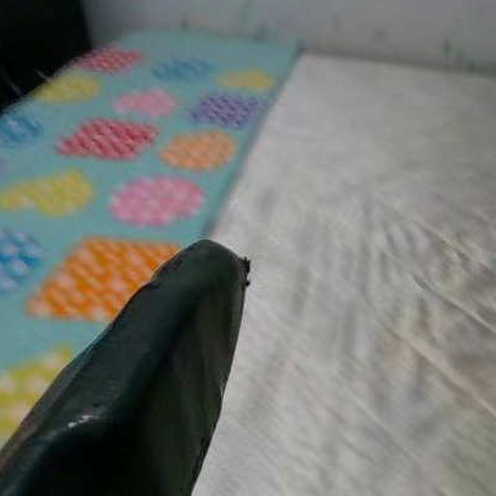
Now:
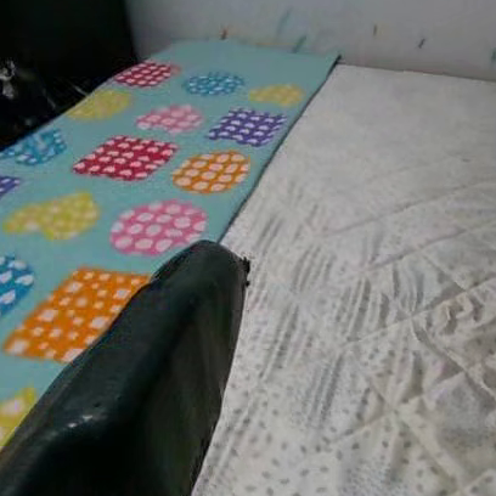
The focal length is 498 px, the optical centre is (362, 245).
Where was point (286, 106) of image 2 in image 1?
[258, 91]
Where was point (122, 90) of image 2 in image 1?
[90, 76]
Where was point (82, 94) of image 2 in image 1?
[44, 79]
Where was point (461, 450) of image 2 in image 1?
[471, 371]
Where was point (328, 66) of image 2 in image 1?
[293, 55]
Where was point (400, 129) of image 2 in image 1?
[370, 112]
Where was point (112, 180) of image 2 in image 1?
[100, 159]
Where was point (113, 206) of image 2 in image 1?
[107, 183]
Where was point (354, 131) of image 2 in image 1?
[328, 114]
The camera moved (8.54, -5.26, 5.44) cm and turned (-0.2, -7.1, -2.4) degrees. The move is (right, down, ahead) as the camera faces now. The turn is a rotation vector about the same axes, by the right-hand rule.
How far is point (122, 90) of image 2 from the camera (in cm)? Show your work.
Match in image 1: (90, 76)
Lens distortion: small
Without the rotation = (90, 76) rotated by (0.2, 7.1, 2.4) degrees = (172, 74)
Shift in x = 172 − 122 = 50 px
Pixels from centre = 172 − 362 = -190 px
Depth = (focal length × move right − pixels from centre × move ahead) / shift = (498 × 8.54 − (-190) × 5.44) / 50 = (4252.92 − (-1033.6)) / 50 = 5286.52 / 50 = 105.7 cm
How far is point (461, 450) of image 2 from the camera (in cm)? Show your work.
Match in image 1: (471, 371)
Lens distortion: small
Without the rotation = (471, 371) rotated by (0.2, 7.1, 2.4) degrees = (532, 379)
Shift in x = 532 − 461 = 71 px
Pixels from centre = 532 − 362 = 170 px
Depth = (focal length × move right − pixels from centre × move ahead) / shift = (498 × 8.54 − 170 × 5.44) / 71 = (4252.92 − 924.8) / 71 = 3328.12 / 71 = 46.9 cm
